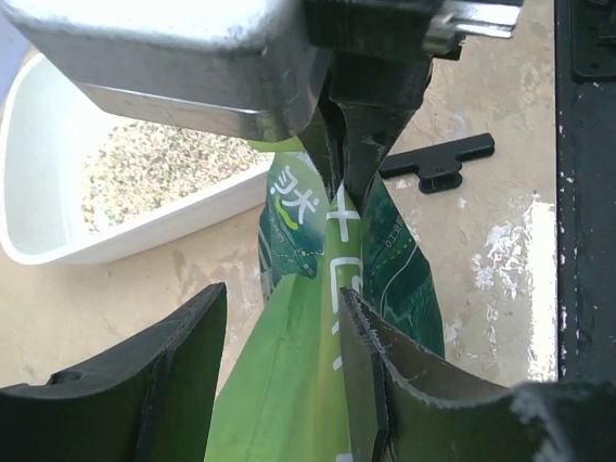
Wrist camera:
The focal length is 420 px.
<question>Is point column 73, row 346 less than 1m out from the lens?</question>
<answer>yes</answer>
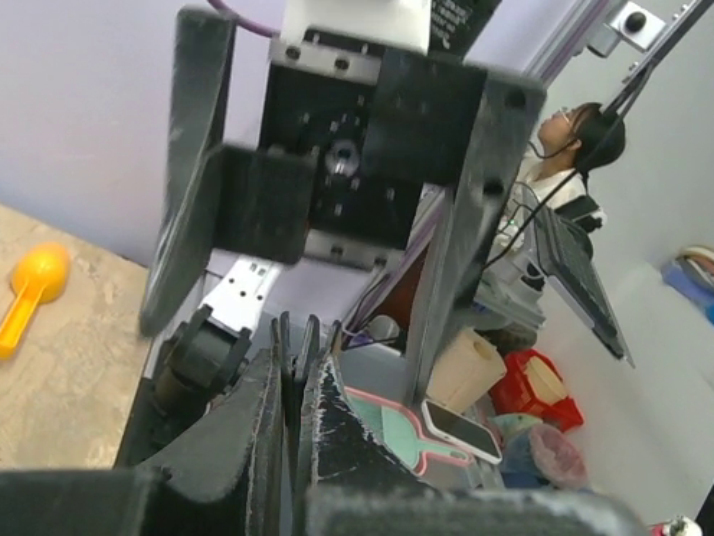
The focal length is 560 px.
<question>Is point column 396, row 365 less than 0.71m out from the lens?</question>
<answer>no</answer>
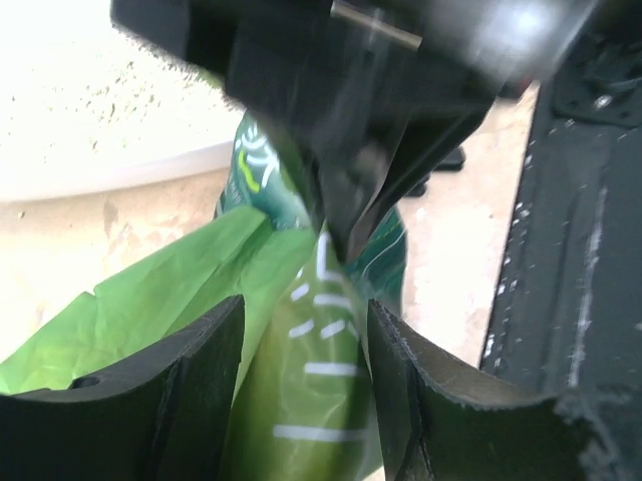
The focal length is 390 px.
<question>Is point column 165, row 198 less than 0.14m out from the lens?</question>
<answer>no</answer>
